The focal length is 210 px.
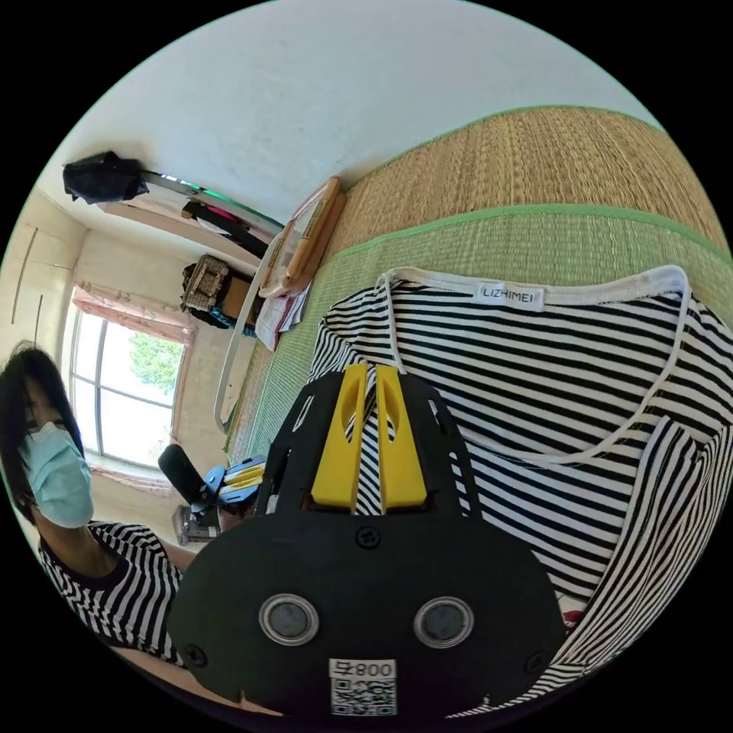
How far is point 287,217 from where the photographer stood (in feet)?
2.373

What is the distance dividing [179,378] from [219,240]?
1.927m

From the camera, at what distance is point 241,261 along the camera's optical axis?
151.9 cm

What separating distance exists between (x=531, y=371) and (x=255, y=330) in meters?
0.867

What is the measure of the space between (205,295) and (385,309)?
2.104 meters

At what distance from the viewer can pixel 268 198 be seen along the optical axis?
0.603 m

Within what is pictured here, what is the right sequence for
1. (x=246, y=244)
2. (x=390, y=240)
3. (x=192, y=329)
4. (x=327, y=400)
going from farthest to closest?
(x=192, y=329) → (x=246, y=244) → (x=390, y=240) → (x=327, y=400)

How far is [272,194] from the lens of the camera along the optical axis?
0.577m

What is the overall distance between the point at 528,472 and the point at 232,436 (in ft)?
3.040

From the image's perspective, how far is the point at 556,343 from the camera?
0.112 meters

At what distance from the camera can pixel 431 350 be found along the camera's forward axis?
0.193 m

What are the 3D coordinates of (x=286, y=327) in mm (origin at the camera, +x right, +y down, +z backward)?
(-208, -107, -510)

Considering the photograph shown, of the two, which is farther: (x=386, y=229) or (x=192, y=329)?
(x=192, y=329)

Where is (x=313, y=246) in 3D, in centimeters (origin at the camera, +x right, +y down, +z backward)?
(-13.2, -29.3, -44.7)

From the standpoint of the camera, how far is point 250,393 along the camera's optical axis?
2.216ft

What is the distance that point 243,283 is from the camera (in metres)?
1.871

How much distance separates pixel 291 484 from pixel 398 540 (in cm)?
3.7

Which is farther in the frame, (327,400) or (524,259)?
(524,259)

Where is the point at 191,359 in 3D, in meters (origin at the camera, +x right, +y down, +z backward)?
(-2.309, -0.147, -2.205)

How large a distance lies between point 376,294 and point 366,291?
0.039 meters

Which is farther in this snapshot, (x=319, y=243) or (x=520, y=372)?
(x=319, y=243)

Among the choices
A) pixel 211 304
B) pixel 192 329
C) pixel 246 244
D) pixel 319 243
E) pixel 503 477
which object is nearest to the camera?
pixel 503 477

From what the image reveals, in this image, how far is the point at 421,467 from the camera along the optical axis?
2.66 inches
